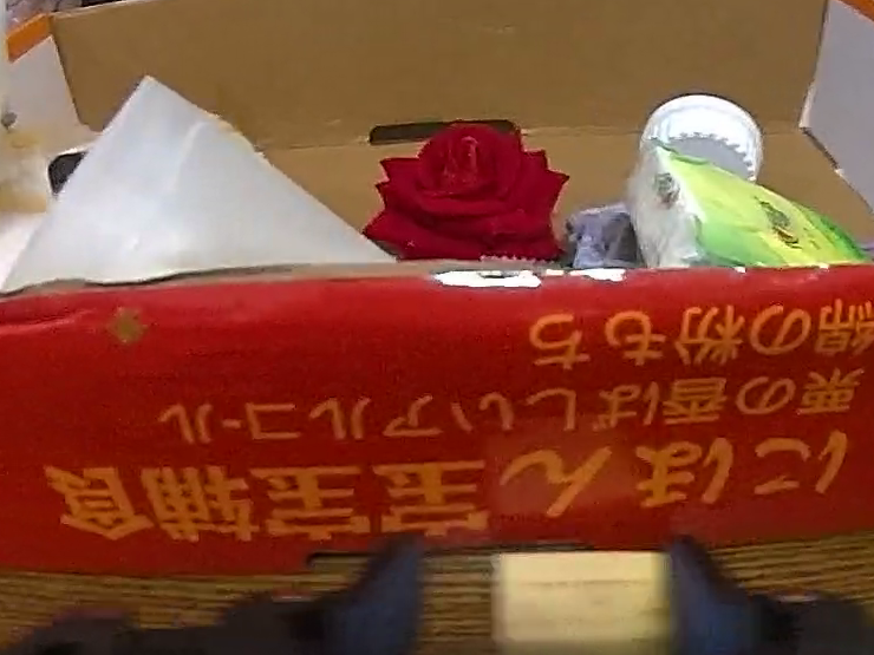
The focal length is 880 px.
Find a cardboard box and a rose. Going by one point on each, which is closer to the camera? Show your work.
Cardboard box: pixel (250, 421), depth ≈ 14.0 cm
Rose: pixel (474, 191), depth ≈ 24.7 cm
Comparison: 14.0 < 24.7
Answer: cardboard box
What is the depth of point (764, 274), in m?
0.133
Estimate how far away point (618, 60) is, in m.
0.341
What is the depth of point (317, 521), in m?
0.158
